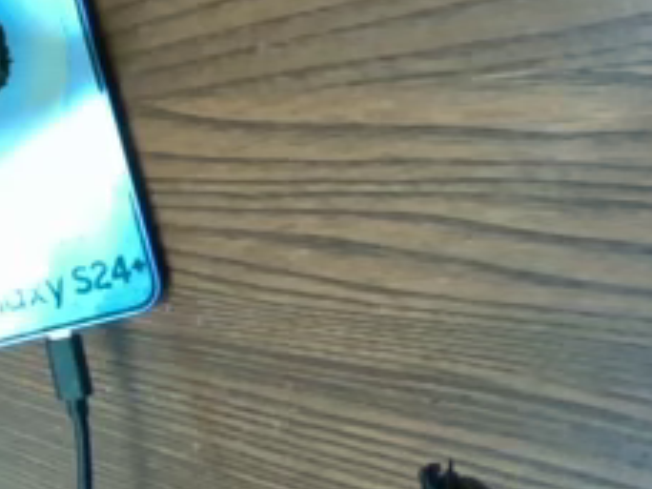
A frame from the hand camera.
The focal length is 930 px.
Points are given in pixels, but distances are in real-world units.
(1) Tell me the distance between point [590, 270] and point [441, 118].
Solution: about 0.047 m
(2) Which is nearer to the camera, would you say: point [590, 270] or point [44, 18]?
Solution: point [590, 270]
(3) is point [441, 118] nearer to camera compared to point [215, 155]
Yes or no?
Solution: yes
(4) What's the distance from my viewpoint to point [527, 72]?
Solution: about 0.207 m
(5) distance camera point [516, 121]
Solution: about 0.211 m
